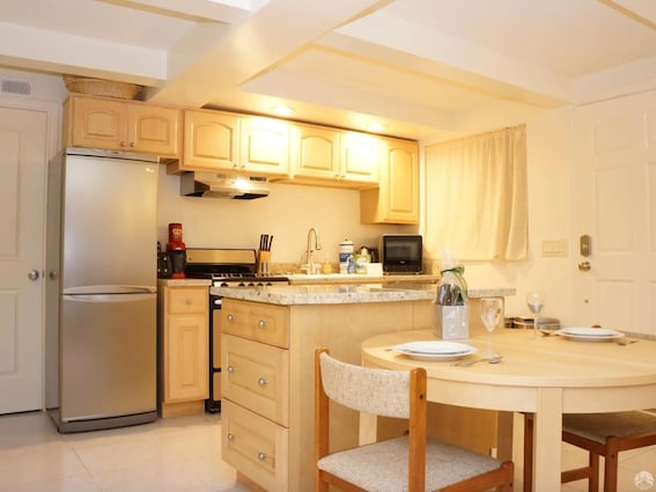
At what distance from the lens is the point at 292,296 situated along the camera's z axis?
221 cm

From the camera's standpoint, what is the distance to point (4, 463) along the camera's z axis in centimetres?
301

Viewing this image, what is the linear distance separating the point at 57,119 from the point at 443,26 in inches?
110

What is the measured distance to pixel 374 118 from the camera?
470 cm

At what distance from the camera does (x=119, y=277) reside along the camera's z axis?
3.66m

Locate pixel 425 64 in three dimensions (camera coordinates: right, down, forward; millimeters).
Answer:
(591, -1104, 3439)

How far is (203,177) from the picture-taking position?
4283 mm

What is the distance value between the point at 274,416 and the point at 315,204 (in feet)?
10.5

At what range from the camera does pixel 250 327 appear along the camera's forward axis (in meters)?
2.50

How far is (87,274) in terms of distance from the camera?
3.57 meters

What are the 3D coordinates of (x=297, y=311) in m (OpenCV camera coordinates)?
(-0.12, 0.26, 2.23)

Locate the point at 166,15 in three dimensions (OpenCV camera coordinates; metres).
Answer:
(-0.88, -1.25, 3.12)

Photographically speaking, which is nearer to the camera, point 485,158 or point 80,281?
point 80,281

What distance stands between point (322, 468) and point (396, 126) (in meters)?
3.80

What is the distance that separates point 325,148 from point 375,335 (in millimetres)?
2710

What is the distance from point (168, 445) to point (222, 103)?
2.43 meters

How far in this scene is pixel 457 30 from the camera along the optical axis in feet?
11.1

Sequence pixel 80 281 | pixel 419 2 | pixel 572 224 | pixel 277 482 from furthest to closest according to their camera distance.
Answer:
pixel 572 224 → pixel 80 281 → pixel 419 2 → pixel 277 482

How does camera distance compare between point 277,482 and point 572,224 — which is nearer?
point 277,482

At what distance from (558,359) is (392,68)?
8.76 feet

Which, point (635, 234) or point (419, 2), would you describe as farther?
point (635, 234)

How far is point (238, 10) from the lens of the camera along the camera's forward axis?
2744 millimetres

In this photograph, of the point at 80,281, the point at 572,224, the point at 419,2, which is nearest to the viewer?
the point at 419,2
